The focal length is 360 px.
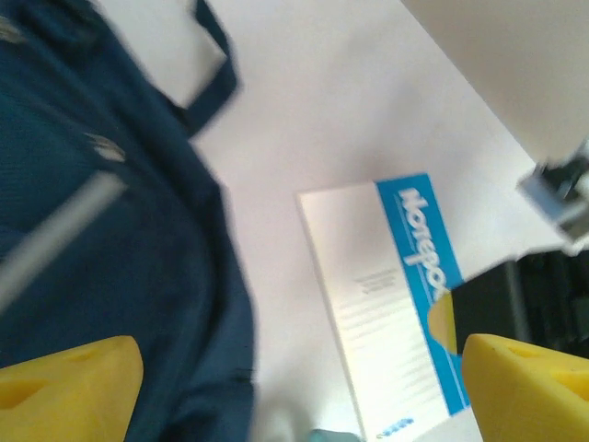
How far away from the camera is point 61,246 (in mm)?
143

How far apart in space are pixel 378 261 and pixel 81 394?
254mm

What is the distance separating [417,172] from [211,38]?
21.5cm

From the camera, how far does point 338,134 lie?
315 millimetres

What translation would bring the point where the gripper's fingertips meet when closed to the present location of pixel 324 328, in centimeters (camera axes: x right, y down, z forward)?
(2.0, 4.5, 17.1)

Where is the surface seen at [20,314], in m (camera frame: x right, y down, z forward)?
(-0.102, 0.035, 0.132)

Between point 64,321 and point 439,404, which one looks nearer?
point 64,321

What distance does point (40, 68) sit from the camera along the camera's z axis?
0.580ft

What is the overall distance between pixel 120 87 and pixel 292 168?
136 mm

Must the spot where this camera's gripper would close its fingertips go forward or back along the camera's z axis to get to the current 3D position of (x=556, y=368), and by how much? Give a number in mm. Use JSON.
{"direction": "back", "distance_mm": 22}

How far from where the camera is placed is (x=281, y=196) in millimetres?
279

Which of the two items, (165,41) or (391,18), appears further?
(391,18)

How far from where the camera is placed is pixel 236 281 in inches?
7.28

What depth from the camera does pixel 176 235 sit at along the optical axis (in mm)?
175

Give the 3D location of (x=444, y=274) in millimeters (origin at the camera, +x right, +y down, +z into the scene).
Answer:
(133, 50, 320)

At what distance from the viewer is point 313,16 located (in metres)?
0.342

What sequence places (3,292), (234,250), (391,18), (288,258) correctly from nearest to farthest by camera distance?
(3,292) < (234,250) < (288,258) < (391,18)

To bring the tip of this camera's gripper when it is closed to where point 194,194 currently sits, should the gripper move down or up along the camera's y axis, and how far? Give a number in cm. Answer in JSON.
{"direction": "up", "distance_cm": 4.8}

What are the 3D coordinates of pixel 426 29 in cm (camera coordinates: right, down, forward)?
(15.0, -21.7, 41.0)

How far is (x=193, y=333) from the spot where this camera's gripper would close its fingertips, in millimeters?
93

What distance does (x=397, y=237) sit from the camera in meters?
0.310

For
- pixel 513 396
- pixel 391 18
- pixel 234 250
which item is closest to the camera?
pixel 513 396

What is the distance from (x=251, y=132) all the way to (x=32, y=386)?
0.236 meters

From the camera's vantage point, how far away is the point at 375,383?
0.882 ft

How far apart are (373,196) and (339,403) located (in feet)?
0.540

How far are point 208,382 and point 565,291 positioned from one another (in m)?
0.173

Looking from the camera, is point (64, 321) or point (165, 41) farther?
point (165, 41)
